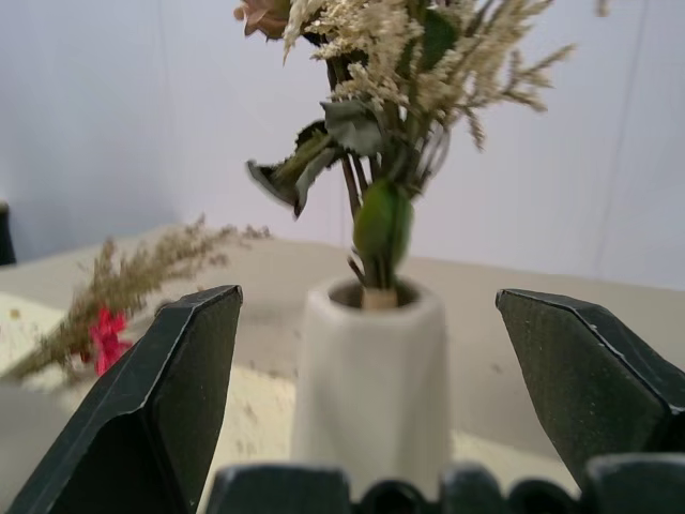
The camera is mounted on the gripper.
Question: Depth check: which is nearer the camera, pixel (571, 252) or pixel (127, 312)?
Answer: pixel (127, 312)

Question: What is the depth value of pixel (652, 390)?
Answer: 0.060 m

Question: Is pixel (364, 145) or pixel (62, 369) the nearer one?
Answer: pixel (364, 145)

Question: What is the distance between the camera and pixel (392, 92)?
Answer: 0.117 m

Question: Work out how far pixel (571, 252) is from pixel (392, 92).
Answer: 0.545 m

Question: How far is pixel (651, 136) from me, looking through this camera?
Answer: 0.500 m

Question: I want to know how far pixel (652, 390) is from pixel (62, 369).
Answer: 0.398 m

